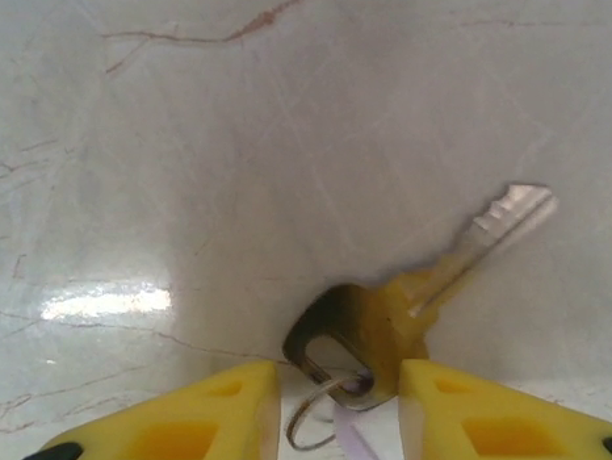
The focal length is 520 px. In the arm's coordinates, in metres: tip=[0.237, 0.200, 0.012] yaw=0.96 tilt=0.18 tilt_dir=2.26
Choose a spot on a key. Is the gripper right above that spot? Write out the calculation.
Key: pixel (441, 280)
Spot straight below the gripper: (337, 377)
Gap right in the image ≈ 0.019 m
Gap up in the image ≈ 0.020 m
Image right, in the arm's axes = (cos(yaw), sin(yaw)) = (cos(0.96), sin(0.96)) = (0.574, 0.819)
Image up, in the arm's axes = (-sin(yaw), cos(yaw)) = (-0.819, 0.574)
Move = gap right × image right + gap up × image up = 0.019 × (0.574, 0.819) + 0.020 × (-0.819, 0.574) = (-0.005, 0.027) m
Goal = tip + move = (0.237, 0.200) + (-0.005, 0.027) = (0.232, 0.227) m
Distance to move = √((-0.005)² + 0.027²) = 0.027 m
Lined up (within 0.02 m)? 0.027 ≥ 0.02, so no
